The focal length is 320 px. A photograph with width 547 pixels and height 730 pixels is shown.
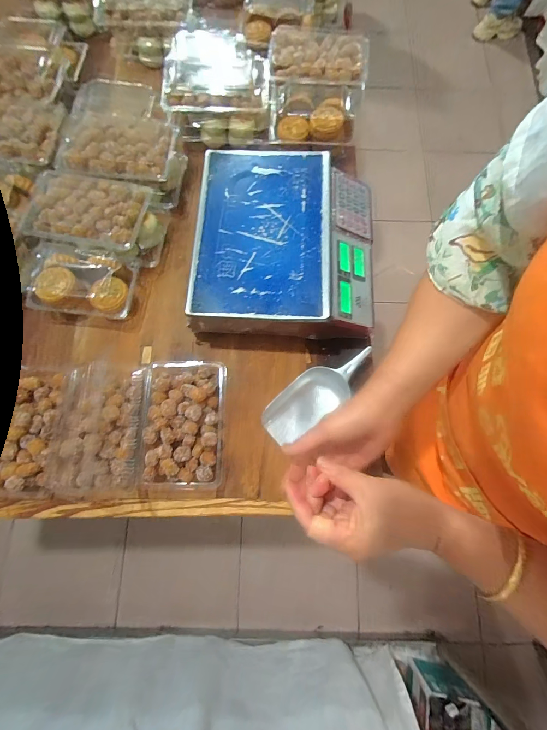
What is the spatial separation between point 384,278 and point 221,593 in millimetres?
1370

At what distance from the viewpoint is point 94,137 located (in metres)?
0.576

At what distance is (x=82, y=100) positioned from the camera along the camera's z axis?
0.677 metres

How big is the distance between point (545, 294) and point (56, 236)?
666mm

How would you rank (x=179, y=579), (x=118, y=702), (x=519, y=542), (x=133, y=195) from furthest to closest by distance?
(x=179, y=579)
(x=118, y=702)
(x=133, y=195)
(x=519, y=542)

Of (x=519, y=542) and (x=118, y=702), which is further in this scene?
(x=118, y=702)

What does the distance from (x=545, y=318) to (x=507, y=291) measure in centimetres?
15.0

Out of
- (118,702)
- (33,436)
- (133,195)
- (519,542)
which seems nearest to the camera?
(519,542)

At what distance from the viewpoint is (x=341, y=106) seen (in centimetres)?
68.0

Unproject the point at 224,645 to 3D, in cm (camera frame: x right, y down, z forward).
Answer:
(-14.8, 83.6, 95.3)

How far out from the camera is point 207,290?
0.514 m

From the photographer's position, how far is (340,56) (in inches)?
25.81

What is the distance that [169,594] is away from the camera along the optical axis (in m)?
1.177

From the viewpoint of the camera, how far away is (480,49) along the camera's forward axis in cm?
154.4

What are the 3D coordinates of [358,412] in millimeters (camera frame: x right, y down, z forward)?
(89, 49, 332)

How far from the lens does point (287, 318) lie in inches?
20.04

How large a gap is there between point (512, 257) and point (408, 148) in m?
1.576

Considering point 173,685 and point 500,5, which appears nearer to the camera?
point 173,685

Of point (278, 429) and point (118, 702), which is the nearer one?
point (278, 429)

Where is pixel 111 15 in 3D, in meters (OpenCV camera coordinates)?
(-0.340, -0.731, 0.668)

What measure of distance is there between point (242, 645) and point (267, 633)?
11.5 centimetres

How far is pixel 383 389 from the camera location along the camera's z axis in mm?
326

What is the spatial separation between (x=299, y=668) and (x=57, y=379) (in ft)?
3.240
